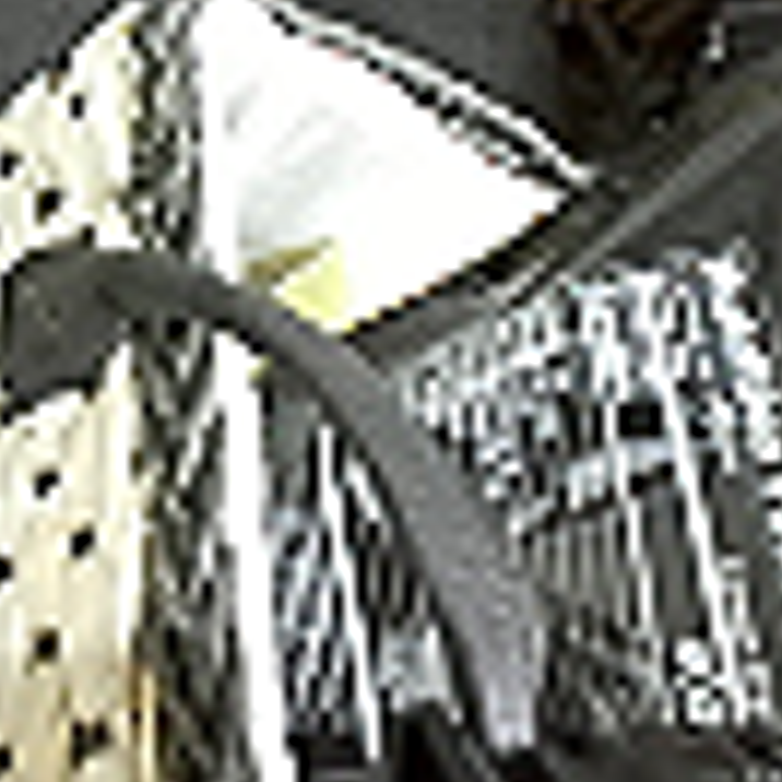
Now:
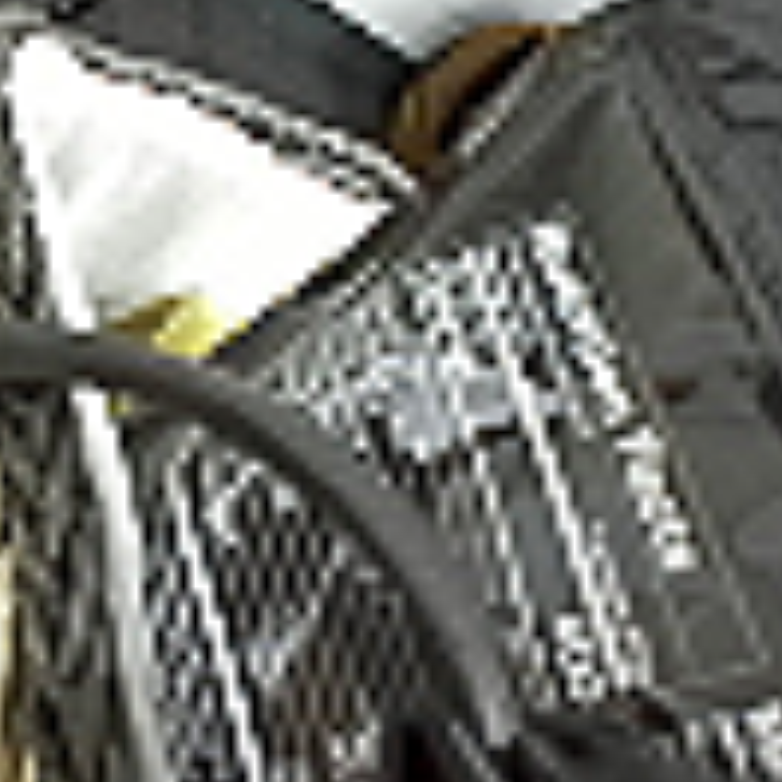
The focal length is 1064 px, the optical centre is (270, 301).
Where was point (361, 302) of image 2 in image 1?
[522, 304]
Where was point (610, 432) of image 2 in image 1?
[760, 468]
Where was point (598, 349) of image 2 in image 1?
[757, 387]
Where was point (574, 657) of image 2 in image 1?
[693, 681]
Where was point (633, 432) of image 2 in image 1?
out of view
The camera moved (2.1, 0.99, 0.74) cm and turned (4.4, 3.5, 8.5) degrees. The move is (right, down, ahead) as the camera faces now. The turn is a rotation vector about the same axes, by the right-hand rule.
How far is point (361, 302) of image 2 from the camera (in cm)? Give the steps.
Match in image 1: (522, 304)
Lens distortion: small
Without the rotation = (522, 304) rotated by (-4.4, -3.5, -8.5) degrees = (459, 353)
Disparity in x = 459 − 361 = 98 px
Pixels from centre = 459 − 270 = 189 px
Depth = (focal length × move right − pixels from centre × move ahead) / disparity = (1064 × 2.1 − 189 × 0.74) / 98 = (2234.4 − 139.86) / 98 = 2094.54 / 98 = 21.4 cm
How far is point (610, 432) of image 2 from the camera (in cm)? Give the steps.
Match in image 1: (760, 468)
Lens distortion: small
Without the rotation = (760, 468) rotated by (-4.4, -3.5, -8.5) degrees = (714, 478)
Disparity in x = 714 − 610 = 104 px
Pixels from centre = 714 − 270 = 444 px
Depth = (focal length × move right − pixels from centre × move ahead) / disparity = (1064 × 2.1 − 444 × 0.74) / 104 = (2234.4 − 328.56) / 104 = 1905.84 / 104 = 18.3 cm
